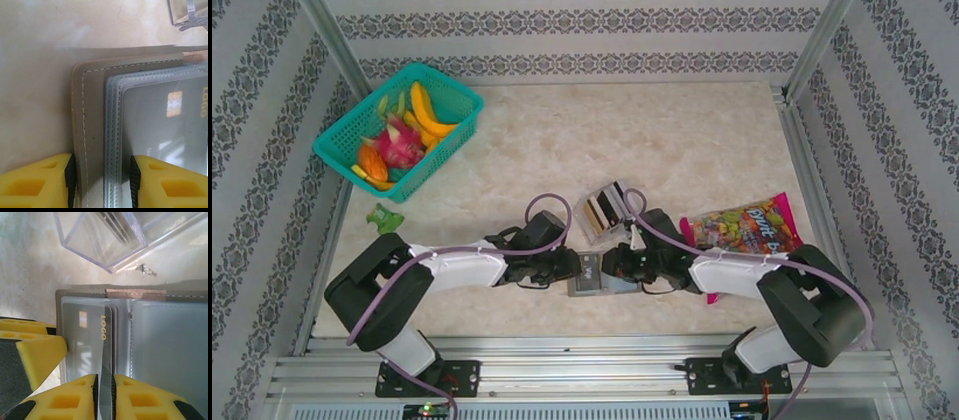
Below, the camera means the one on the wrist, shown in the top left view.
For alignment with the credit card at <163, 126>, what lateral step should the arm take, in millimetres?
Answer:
The arm's lateral step to align the jaws with the credit card at <163, 126> is 26mm to the right.
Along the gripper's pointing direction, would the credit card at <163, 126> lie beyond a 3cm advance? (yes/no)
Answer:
no
